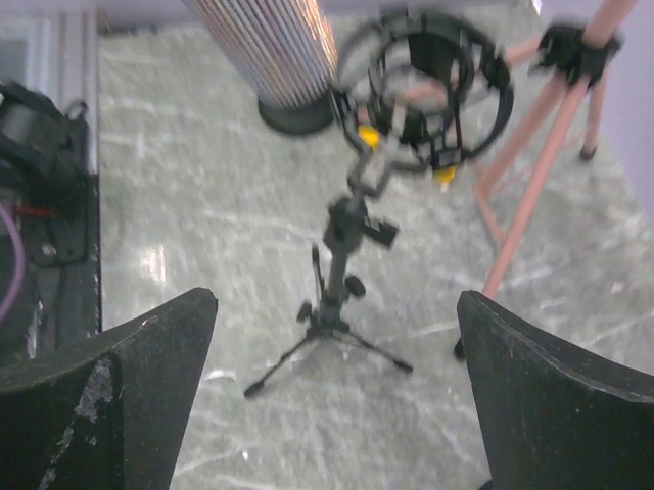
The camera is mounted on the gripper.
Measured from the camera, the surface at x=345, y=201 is 8.5 in away.
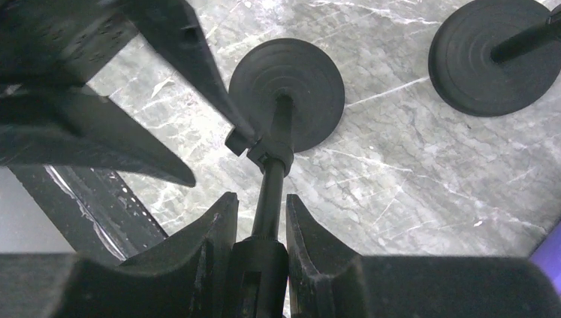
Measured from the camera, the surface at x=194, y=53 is 4.9 in away.
